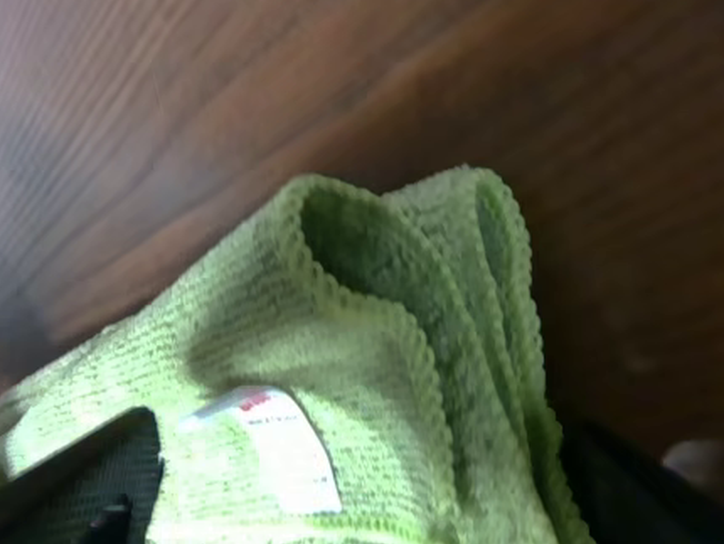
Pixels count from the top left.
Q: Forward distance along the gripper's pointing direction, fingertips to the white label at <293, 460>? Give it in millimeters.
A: Moving straight along its axis, the tool tip reaches the level of the white label at <293, 460> after 13 mm.
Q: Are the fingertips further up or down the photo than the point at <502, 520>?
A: The fingertips are further up in the photo.
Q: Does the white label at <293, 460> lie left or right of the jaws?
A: The white label at <293, 460> is positioned to the gripper's left.
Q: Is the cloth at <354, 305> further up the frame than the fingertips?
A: Yes.
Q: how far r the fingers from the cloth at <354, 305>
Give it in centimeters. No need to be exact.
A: The distance separating the cloth at <354, 305> from the fingertips is 3 cm.
